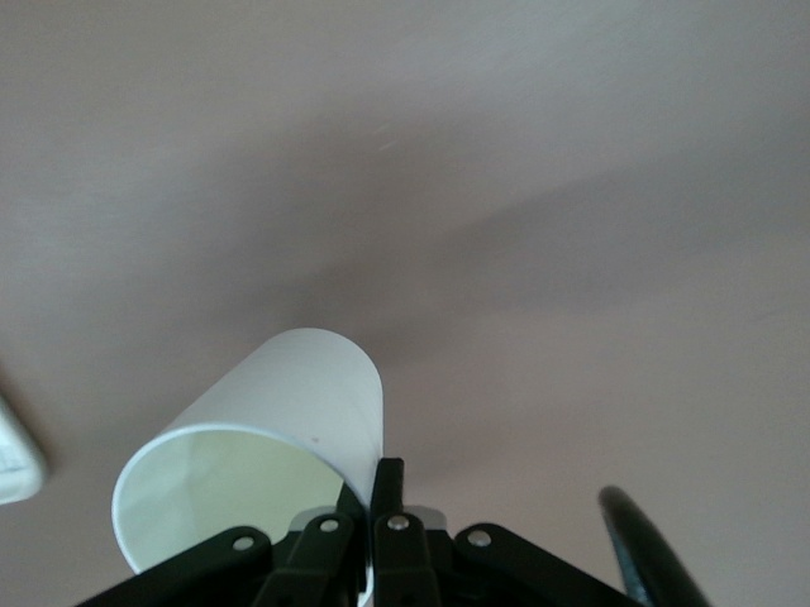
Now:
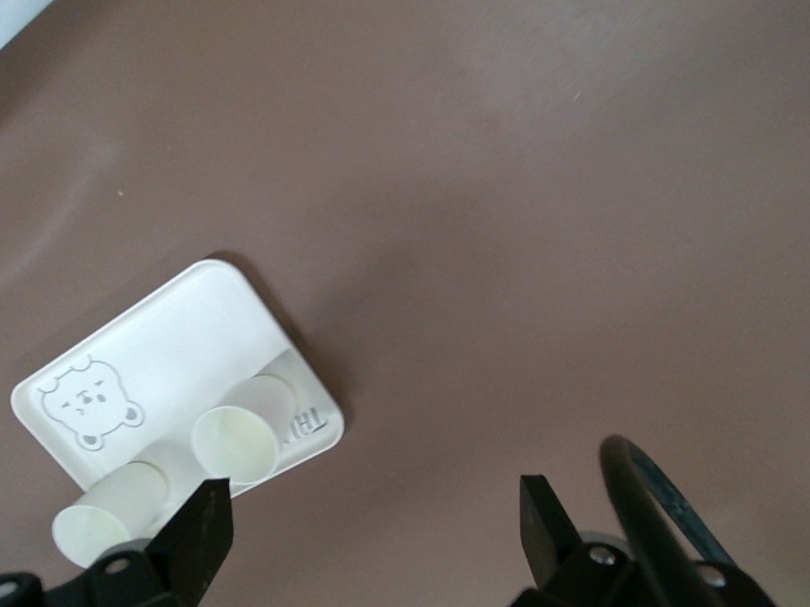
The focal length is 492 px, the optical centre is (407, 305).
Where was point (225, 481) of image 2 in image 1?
on the gripper
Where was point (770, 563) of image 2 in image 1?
out of view
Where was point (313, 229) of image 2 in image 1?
[8, 228]
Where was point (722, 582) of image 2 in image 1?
on the gripper
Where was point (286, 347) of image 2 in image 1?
out of view
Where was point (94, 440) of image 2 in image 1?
out of view
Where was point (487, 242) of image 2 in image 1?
[247, 305]
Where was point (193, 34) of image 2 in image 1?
out of view
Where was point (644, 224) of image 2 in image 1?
[451, 334]
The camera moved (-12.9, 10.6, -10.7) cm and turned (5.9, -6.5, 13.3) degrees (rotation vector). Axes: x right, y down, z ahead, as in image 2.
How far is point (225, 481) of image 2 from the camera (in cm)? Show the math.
Same point in image 1: it moves with the camera, so can't triangulate
Depth ≈ 14.7 cm
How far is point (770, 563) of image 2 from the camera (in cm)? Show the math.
Same point in image 1: out of view, so can't triangulate
Depth ≈ 49.3 cm
